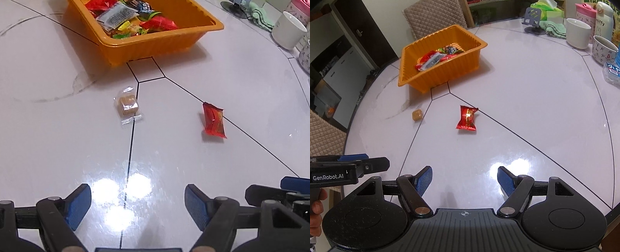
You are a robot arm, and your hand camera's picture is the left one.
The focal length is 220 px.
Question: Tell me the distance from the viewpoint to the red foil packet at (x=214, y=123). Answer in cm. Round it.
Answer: 28

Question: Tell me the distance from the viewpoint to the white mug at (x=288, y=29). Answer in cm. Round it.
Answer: 48

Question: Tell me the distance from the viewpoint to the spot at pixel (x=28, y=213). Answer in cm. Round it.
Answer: 8

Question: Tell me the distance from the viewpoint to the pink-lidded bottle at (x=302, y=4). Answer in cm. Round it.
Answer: 48

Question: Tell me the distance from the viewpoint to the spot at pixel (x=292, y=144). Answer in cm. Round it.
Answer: 34

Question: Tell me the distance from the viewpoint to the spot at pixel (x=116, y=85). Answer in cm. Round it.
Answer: 30

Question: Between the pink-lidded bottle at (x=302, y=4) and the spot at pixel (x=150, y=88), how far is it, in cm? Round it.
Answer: 57

